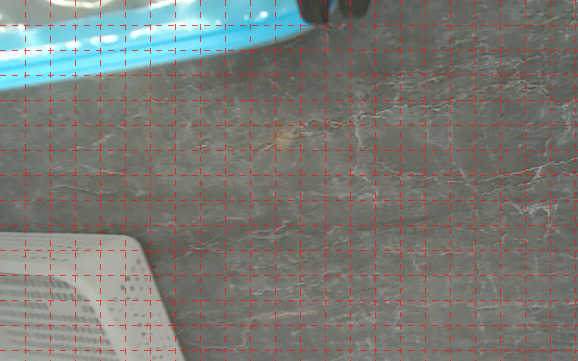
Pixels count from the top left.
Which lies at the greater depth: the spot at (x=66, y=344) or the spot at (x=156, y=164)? Probably the spot at (x=66, y=344).
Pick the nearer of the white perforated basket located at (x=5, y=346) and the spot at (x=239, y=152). It's the spot at (x=239, y=152).
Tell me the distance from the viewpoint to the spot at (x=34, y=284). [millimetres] Roughly 553 millimetres.
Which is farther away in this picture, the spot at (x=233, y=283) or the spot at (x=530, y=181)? The farther one is the spot at (x=233, y=283).
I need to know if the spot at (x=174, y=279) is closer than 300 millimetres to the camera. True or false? False.
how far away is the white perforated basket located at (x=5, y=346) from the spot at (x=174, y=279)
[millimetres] Close to 309 millimetres.
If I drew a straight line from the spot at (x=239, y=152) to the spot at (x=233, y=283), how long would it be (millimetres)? Looks like 137 millimetres.
